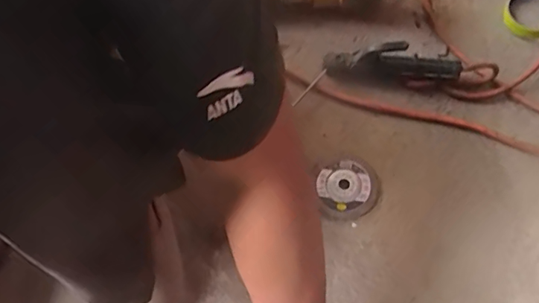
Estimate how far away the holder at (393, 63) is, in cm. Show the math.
Edge pixels: (323, 60), (462, 63)
Physical size ≈ 20.0 cm
Size in the image = √((462 - 323)² + (63 - 60)²) = 139 px
Focal length ≈ 480 px
Depth = focal length × physical size / size in the image = 480 × 20.0 / 139 = 69.1 cm
